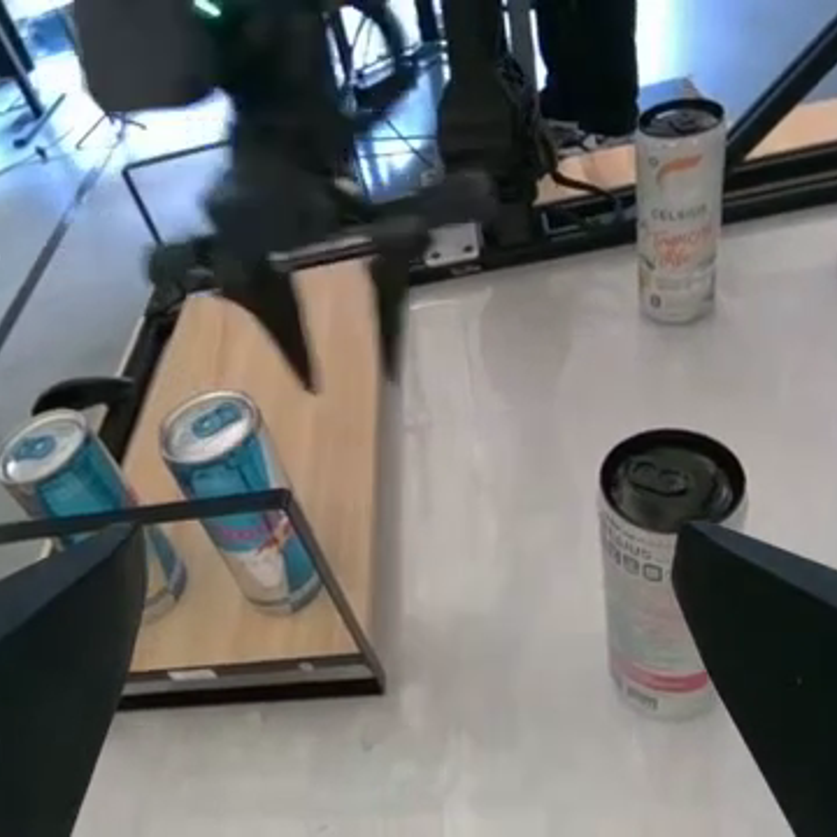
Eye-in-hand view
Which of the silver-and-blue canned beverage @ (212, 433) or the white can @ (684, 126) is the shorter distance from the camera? The silver-and-blue canned beverage, it seems.
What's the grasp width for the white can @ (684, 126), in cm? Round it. Just about 5 cm.
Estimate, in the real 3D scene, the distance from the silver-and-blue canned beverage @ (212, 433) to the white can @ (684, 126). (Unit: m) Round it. Estimated: 0.38 m.
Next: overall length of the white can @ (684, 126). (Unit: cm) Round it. I'd guess 16 cm.
